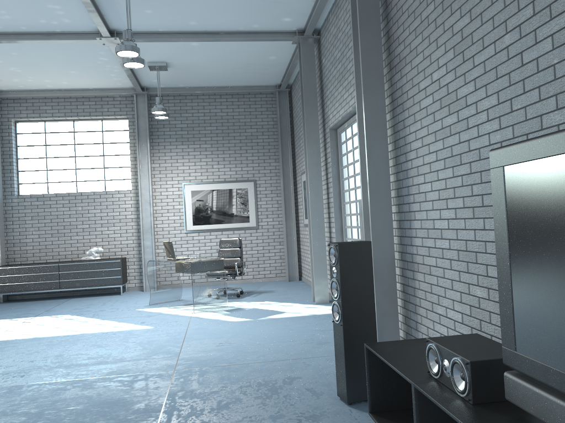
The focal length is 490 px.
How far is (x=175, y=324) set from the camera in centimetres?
613

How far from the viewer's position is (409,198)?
13.6ft

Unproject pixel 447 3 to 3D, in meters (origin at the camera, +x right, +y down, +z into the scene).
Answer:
(1.12, -1.42, 3.32)

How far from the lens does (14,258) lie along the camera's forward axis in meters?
9.45

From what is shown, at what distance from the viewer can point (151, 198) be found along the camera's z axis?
31.2 feet

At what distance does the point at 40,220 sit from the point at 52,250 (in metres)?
0.63

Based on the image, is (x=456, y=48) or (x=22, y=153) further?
(x=22, y=153)

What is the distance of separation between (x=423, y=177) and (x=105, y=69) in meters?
6.53

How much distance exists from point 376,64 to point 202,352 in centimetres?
310

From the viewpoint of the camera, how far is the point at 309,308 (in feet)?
22.1

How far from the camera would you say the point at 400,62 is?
13.8 feet

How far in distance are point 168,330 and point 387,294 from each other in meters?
2.81

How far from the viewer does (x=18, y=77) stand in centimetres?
857

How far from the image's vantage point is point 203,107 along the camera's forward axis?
10001 millimetres

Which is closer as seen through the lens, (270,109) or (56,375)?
(56,375)

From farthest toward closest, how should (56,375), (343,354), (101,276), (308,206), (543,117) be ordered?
(101,276) > (308,206) > (56,375) > (343,354) > (543,117)

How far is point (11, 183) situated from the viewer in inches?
373

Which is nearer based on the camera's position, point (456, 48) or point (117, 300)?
point (456, 48)

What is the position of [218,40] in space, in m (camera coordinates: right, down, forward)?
(-0.93, -2.48, 7.07)

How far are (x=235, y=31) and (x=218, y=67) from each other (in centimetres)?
165

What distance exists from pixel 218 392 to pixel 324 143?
4.52m

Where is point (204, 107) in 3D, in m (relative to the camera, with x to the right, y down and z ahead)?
(-1.58, -2.14, 10.00)

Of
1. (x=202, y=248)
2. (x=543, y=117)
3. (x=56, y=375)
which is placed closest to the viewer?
(x=543, y=117)
